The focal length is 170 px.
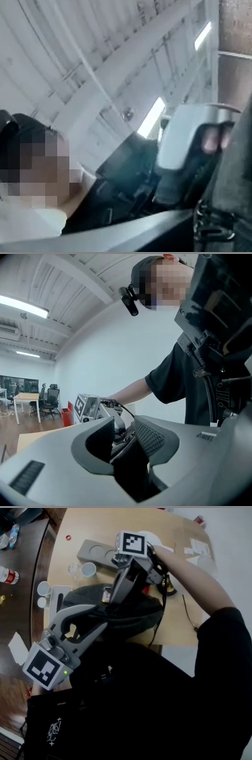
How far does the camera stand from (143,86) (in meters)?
2.904

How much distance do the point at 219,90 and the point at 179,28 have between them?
206.1 cm

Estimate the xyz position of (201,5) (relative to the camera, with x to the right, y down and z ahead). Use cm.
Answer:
(143.7, -286.3, 311.0)

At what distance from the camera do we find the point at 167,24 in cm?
243.9

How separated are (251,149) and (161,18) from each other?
3.062 meters

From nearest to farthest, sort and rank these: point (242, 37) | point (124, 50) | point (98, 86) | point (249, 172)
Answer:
point (249, 172), point (98, 86), point (124, 50), point (242, 37)

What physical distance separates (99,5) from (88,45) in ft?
1.607

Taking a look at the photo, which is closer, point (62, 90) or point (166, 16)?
point (62, 90)

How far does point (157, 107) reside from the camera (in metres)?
2.284

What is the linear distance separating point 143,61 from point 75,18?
1295 millimetres

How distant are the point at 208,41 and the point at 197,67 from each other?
80.9 cm

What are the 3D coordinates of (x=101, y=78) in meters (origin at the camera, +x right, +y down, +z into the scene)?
(-0.285, -0.518, 1.973)

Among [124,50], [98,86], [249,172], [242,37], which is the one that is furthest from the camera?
[242,37]

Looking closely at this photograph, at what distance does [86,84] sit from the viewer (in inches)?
77.42

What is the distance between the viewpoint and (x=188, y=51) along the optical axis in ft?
11.768

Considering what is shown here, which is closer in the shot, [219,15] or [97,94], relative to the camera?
[97,94]

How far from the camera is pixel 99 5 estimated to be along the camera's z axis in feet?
6.190

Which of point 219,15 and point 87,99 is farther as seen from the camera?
point 219,15

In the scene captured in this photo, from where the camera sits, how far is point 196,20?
10.688 ft

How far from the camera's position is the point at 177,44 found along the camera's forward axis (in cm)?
326.1

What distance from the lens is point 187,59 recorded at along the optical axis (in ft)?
12.264

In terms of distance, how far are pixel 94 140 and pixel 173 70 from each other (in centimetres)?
223.5

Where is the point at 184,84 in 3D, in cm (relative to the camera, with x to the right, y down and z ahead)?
(125.8, -97.6, 360.3)
